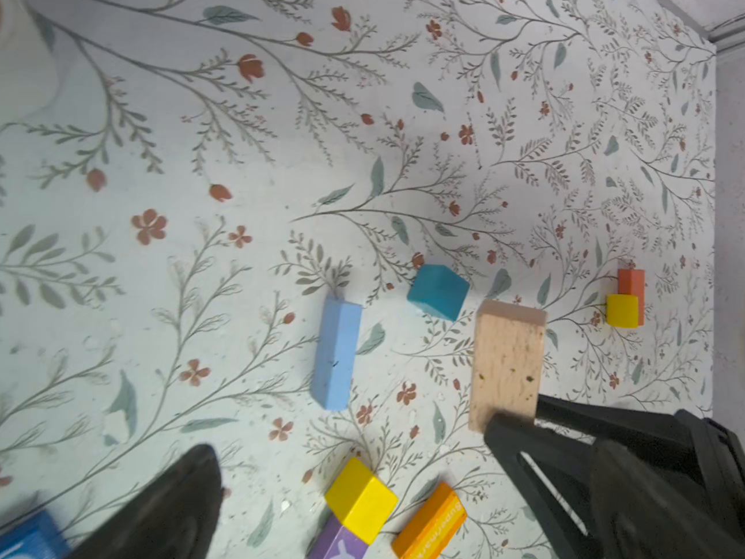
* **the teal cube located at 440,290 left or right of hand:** right
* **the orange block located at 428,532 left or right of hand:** right
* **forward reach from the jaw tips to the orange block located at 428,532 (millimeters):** 105
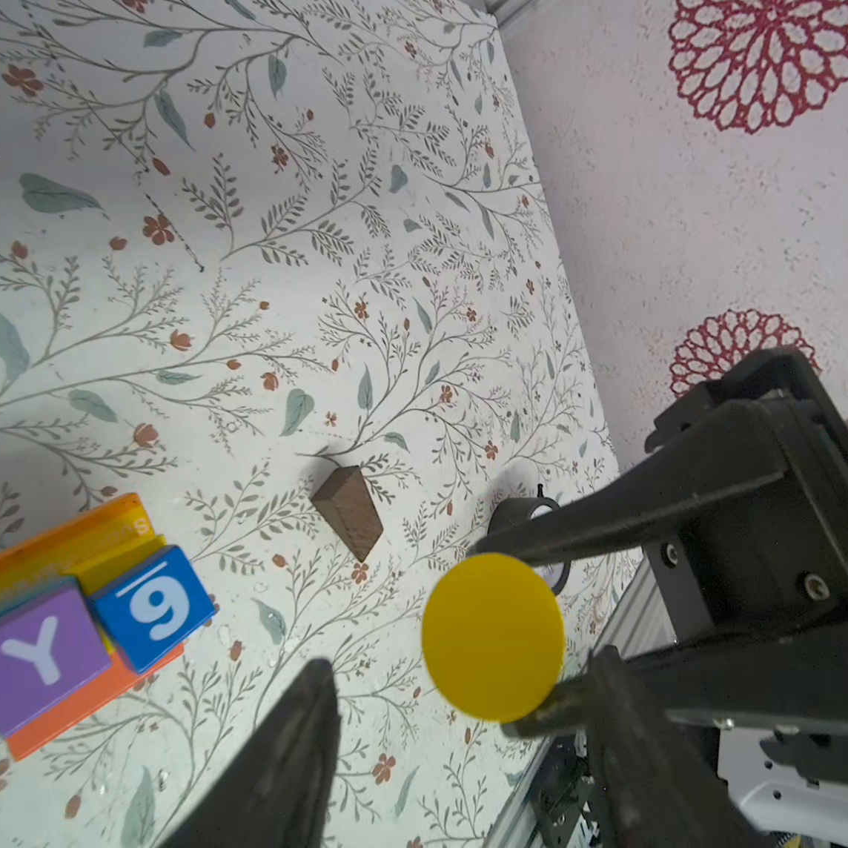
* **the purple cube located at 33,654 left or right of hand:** left
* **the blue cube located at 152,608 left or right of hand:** left
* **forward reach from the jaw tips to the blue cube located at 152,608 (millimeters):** 67
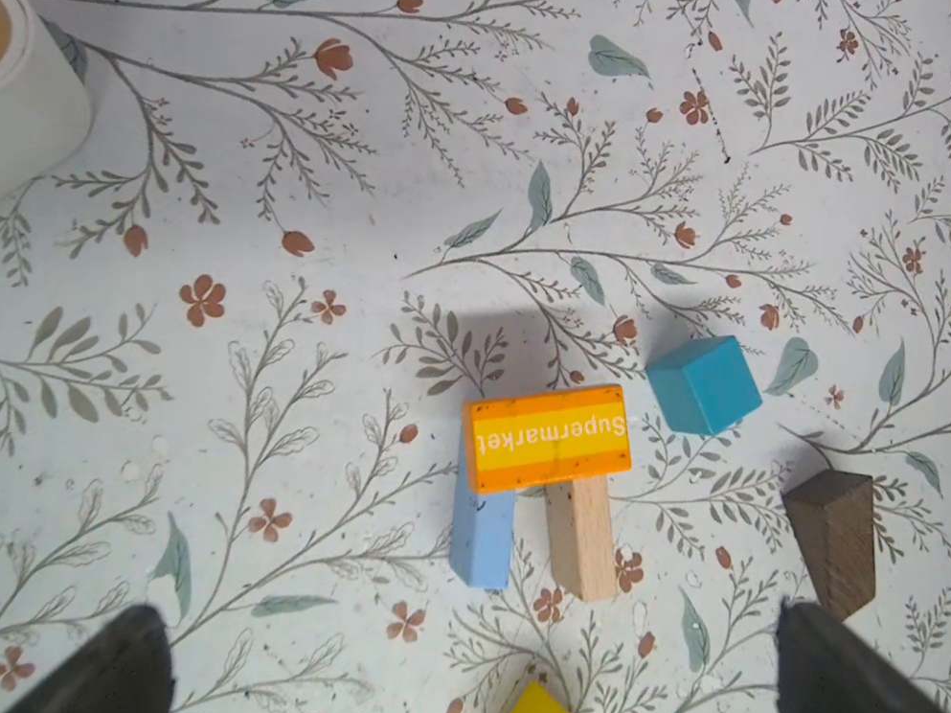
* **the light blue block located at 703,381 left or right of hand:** right
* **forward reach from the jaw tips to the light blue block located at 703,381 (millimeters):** 152
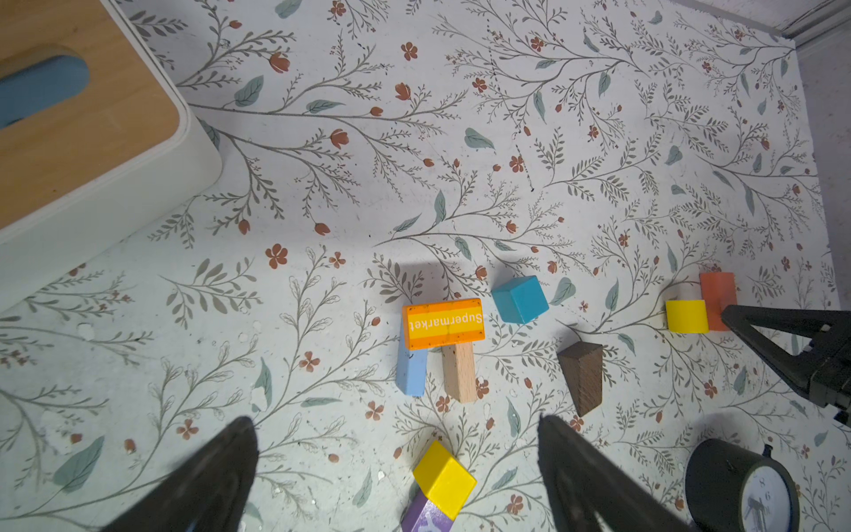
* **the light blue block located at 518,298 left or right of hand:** right
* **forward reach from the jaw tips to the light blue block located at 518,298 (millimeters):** 145
